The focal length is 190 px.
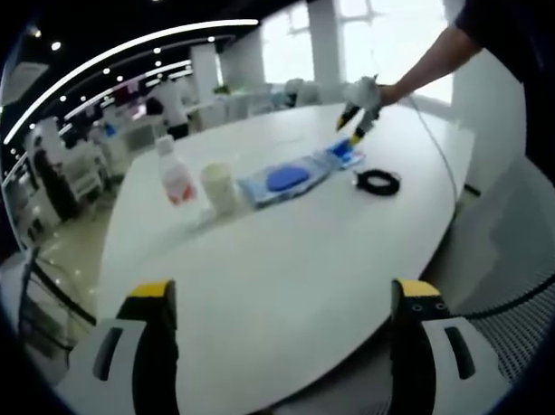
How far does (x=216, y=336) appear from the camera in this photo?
0.186 meters

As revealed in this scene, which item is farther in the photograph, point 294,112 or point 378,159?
point 294,112

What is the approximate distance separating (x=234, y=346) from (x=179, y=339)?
0.074 metres

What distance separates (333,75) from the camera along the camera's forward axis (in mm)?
2496

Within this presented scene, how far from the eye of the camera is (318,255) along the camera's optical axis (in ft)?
0.904

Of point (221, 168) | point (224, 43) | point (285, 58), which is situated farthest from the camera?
point (224, 43)

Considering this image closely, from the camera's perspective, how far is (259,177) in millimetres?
454

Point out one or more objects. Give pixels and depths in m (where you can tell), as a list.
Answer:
- coiled black cable (377, 180)
- wipes pack (287, 179): 0.436 m
- small bottle (175, 174): 0.285 m
- broad white oval table (282, 288): 0.238 m
- pale cup (219, 186): 0.336 m

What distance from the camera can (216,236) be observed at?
0.329 metres

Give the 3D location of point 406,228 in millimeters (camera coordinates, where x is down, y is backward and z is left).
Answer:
(39, -289, -230)

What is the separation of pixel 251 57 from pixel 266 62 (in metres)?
0.716

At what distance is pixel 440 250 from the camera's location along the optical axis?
24.3 centimetres

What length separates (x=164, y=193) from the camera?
480 mm

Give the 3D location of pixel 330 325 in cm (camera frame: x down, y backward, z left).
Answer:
(13.9, -18.8, -6.0)

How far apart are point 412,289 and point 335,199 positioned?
0.308m

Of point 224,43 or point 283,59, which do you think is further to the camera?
point 224,43

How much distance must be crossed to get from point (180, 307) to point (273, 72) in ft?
15.521

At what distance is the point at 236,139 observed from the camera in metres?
0.778
